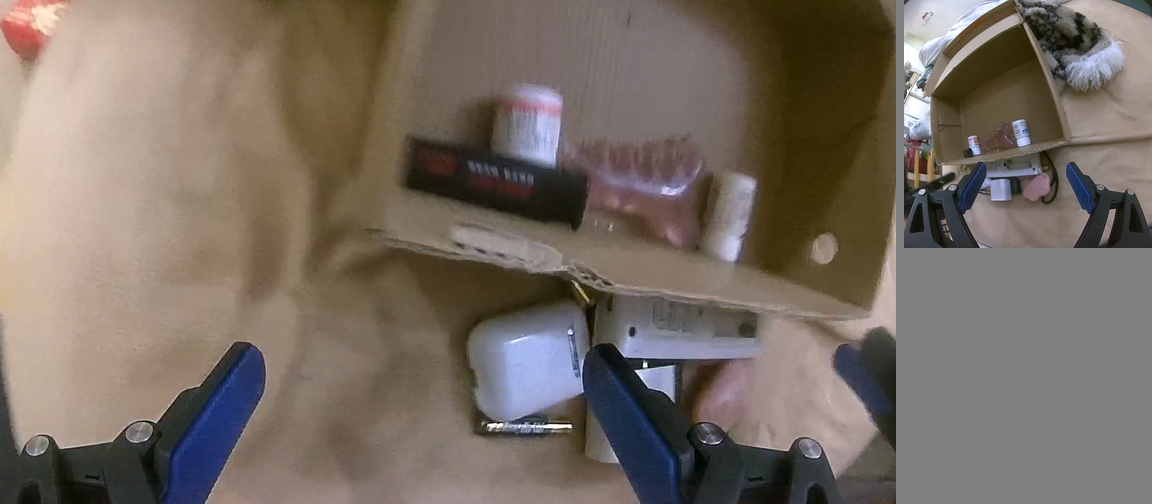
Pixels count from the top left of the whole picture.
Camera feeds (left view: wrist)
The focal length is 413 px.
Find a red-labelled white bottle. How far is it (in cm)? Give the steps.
Position in the image: (526, 124)
Opposite edges: (492, 119), (560, 128)
Apparent size = √((560 - 492)² + (128 - 119)²) = 69 px
Physical size ≈ 2.6 cm
Depth = focal length · physical size / apparent size = 413 · 2.6 / 69 = 15.6 cm
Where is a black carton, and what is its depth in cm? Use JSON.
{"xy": [496, 181], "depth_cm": 13.9}
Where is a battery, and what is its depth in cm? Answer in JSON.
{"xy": [526, 426], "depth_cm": 15.2}
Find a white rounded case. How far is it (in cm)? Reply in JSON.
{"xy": [526, 356], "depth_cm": 14.5}
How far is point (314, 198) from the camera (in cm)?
14.8
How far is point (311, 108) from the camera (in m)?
0.152
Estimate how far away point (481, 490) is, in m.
0.146
